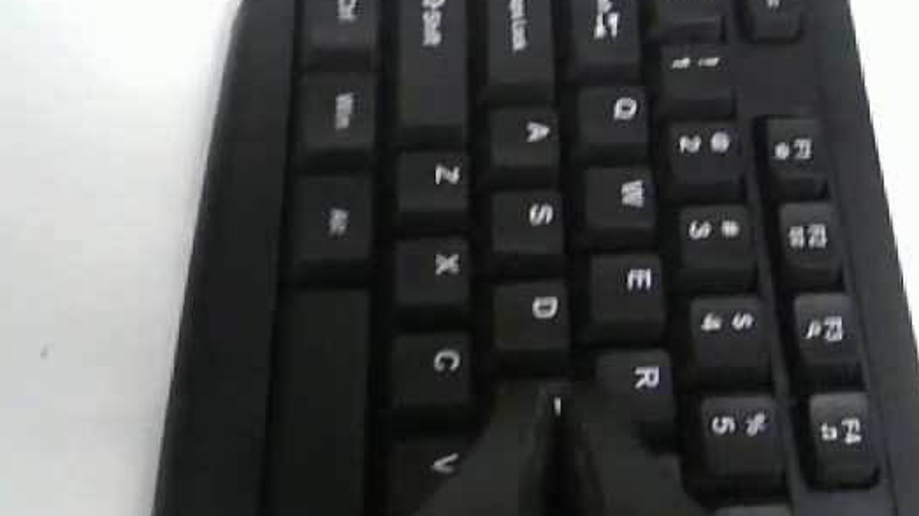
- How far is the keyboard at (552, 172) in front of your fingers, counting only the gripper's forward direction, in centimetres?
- Around 7.3 cm to go.
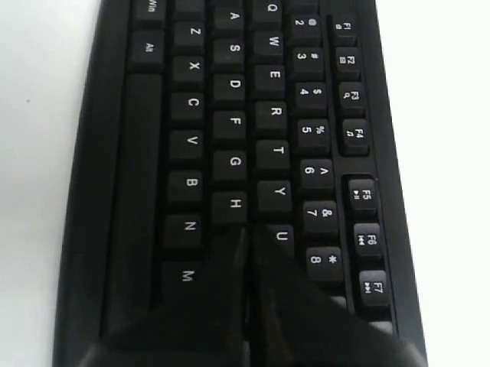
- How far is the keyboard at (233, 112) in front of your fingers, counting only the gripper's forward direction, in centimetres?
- Around 7.0 cm to go.
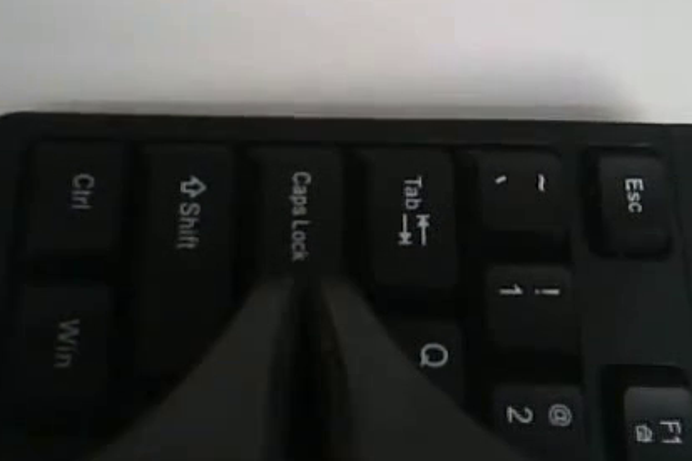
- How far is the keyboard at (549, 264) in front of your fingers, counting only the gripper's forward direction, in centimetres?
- Around 2.2 cm to go.
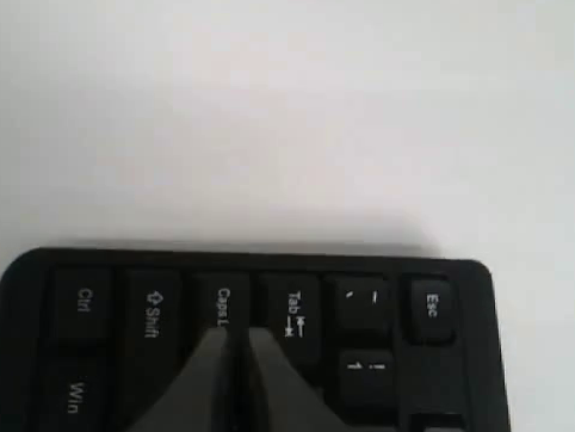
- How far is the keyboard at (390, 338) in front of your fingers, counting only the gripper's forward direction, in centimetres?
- Around 4.0 cm to go.
